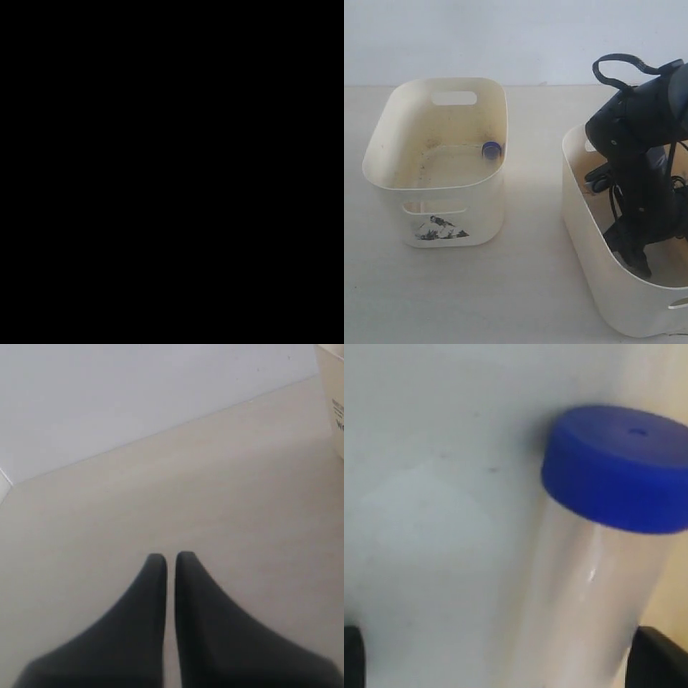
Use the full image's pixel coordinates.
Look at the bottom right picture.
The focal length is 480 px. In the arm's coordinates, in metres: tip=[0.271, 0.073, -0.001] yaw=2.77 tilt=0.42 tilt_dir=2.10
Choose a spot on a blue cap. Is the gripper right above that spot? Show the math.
Blue cap: pixel (631, 466)
Spot straight below the gripper: (487, 648)
Offset right in the picture ≈ 0.020 m
Offset up in the picture ≈ 0.057 m
Picture right, in the arm's axes = (cos(yaw), sin(yaw)) = (cos(2.77), sin(2.77)) = (-0.932, 0.363)
Picture up, in the arm's axes = (-sin(yaw), cos(yaw)) = (-0.363, -0.932)
Move = offset right × picture right + offset up × picture up = 0.020 × (-0.932, 0.363) + 0.057 × (-0.363, -0.932) = (-0.039, -0.046) m
Goal = tip + move = (0.271, 0.073) + (-0.039, -0.046) = (0.232, 0.027) m
Distance to move = √((-0.039)² + (-0.046)²) = 0.060 m
Lined up (within 0.02 m)? 0.060 ≥ 0.02, so no
